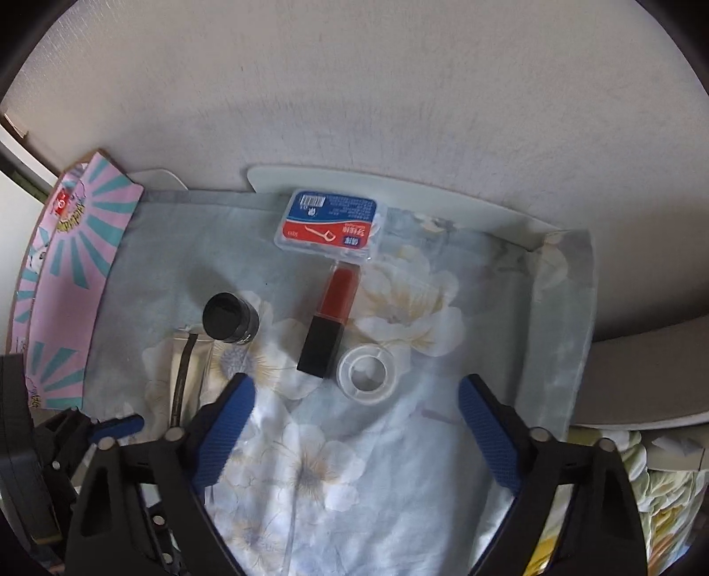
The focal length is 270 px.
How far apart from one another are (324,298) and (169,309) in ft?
0.49

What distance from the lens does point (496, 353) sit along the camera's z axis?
0.18m

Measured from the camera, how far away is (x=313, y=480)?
6.42 inches

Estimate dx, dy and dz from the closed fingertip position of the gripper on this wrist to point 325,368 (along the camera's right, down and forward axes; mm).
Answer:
(-19, 10, 46)

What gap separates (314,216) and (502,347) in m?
0.17

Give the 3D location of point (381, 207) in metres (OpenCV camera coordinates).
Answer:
(0.023, -0.071, 0.205)

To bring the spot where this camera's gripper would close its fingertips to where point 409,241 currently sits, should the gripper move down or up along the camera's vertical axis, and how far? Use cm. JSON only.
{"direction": "up", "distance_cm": 7.9}

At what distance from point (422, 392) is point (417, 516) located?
101 mm

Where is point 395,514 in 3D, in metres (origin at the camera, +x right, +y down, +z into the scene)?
(0.031, 0.160, 0.152)

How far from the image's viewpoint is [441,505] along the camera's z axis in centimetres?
15.1

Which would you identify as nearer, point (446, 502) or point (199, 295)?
point (446, 502)

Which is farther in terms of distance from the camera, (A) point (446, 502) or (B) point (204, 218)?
(B) point (204, 218)

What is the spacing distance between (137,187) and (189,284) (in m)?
0.16

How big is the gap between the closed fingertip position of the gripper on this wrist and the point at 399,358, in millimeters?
62

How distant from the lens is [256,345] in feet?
0.64

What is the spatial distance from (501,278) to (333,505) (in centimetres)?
21.6

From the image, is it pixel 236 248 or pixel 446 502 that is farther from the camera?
pixel 236 248

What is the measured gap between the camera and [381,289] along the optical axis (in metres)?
0.20

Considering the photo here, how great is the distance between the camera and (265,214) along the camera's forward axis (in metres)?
0.22

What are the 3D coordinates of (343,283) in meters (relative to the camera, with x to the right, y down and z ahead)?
(-0.007, -0.010, 0.191)

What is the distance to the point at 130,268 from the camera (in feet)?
0.75

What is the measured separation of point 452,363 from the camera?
0.18 meters

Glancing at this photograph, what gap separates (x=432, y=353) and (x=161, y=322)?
23.4cm

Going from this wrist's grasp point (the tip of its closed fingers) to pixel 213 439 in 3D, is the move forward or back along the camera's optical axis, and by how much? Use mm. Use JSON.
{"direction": "back", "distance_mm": 51}

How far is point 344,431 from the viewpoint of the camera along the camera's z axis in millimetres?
173
